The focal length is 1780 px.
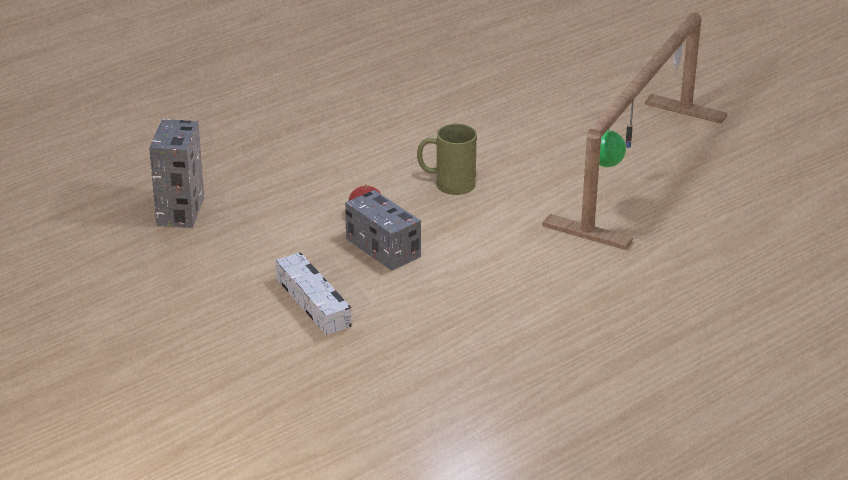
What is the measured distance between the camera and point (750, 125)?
11.390ft

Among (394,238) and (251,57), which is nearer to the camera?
(394,238)

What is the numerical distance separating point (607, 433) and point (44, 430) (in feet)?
2.801

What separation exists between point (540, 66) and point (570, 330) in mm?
899

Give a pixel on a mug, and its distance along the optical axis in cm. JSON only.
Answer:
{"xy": [453, 158], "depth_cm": 321.4}

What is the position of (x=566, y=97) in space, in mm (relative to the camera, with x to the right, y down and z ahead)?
(284, -284, 3558)

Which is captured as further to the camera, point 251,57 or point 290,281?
point 251,57

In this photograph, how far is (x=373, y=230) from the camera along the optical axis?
305.4 centimetres

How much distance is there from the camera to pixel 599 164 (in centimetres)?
311.7

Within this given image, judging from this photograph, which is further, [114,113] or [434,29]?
[434,29]

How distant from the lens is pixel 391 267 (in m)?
3.052

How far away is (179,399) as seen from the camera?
2.766 metres

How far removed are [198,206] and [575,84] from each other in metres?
0.857

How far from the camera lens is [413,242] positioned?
10.040 ft

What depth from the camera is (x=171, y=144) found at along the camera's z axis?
10.117ft

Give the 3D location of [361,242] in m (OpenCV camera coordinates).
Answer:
(-0.109, 0.004, 3.099)

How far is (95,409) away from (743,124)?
1.429m

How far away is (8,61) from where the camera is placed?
366.6 cm
